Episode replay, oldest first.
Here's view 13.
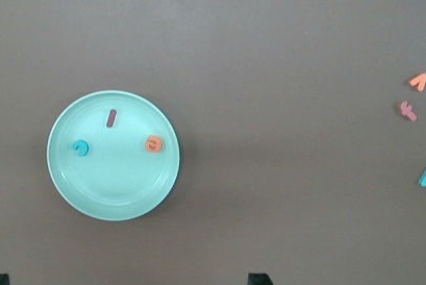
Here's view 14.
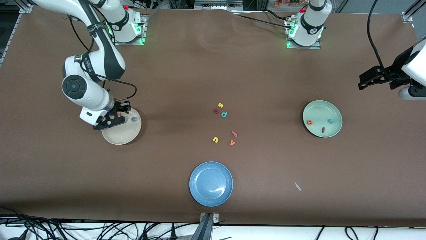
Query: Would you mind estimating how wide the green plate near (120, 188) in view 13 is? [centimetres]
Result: 19.7
